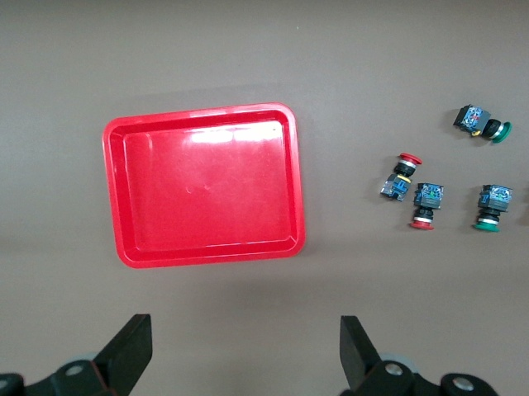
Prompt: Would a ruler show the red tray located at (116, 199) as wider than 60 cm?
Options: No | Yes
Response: No

